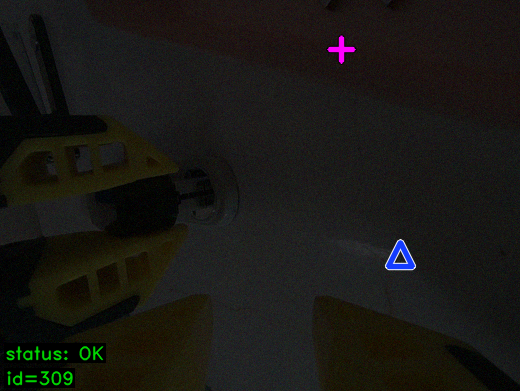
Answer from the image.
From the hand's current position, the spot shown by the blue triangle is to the right.
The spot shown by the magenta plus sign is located 8.3 centimetres from the end effector's fingertips.
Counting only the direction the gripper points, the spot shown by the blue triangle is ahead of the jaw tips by 1.5 centimetres.
